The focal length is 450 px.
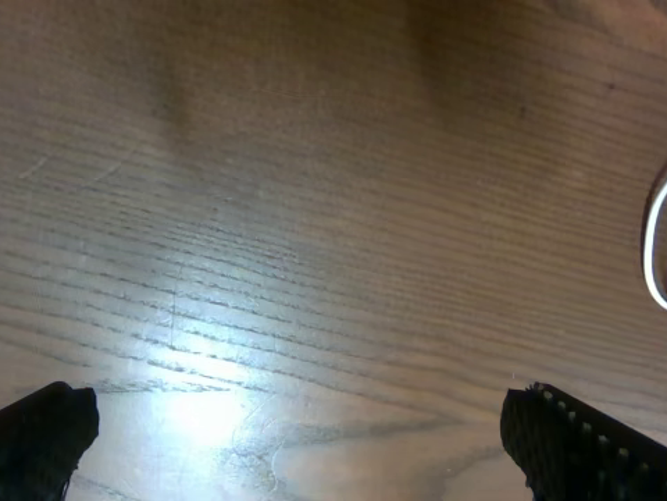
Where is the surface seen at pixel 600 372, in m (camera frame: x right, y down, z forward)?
(0.135, 0.062, 0.237)

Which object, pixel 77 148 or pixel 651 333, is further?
pixel 651 333

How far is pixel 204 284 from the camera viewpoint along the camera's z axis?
0.18 metres

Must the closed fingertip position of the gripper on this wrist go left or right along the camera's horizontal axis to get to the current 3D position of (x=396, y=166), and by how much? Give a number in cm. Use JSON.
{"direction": "right", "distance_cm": 3.2}

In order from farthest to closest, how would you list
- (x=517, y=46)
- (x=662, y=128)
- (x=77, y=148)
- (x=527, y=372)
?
1. (x=527, y=372)
2. (x=662, y=128)
3. (x=517, y=46)
4. (x=77, y=148)

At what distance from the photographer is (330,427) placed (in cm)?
21.5

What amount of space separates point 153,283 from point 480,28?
15.9cm

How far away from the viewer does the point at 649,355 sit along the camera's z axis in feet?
0.79

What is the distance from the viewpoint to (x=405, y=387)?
0.709 feet

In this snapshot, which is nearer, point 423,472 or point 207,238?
point 207,238

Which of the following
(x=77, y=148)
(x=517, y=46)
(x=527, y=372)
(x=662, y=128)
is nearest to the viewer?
(x=77, y=148)

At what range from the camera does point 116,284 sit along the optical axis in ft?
0.57

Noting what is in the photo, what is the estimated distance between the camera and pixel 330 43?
0.16m

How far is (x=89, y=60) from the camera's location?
0.485ft

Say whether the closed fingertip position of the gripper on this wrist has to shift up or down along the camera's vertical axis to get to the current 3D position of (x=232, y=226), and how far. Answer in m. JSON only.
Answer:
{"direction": "up", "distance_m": 0.043}

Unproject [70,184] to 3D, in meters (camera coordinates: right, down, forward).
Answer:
(-0.097, -0.024, 0.159)

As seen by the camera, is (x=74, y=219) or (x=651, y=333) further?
(x=651, y=333)

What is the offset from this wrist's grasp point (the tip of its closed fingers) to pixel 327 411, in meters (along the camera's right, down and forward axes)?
(0.004, 0.042, 0.117)

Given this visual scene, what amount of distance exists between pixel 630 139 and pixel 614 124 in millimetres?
11

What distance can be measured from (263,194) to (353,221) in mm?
38

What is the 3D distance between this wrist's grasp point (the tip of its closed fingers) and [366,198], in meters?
0.11

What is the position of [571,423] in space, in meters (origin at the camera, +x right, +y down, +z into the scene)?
(0.043, 0.032, 0.085)

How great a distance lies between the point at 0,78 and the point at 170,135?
5.8 centimetres

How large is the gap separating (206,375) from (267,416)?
36 millimetres

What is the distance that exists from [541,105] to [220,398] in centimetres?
18.3

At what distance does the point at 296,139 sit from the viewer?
170 millimetres

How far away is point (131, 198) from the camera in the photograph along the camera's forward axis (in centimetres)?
16.5
